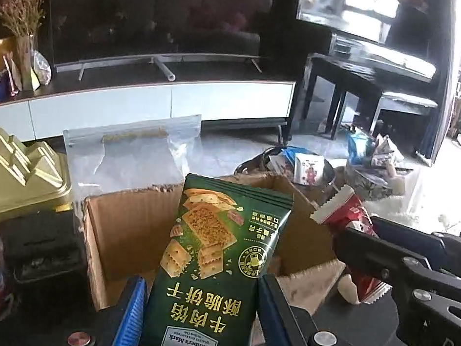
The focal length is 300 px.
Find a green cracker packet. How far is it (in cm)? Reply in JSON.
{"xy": [200, 310], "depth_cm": 11.3}
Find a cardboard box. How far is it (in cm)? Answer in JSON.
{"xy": [127, 226], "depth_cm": 33.2}
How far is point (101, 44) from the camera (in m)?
1.29
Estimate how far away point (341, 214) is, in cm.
15.3
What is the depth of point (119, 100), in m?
1.22
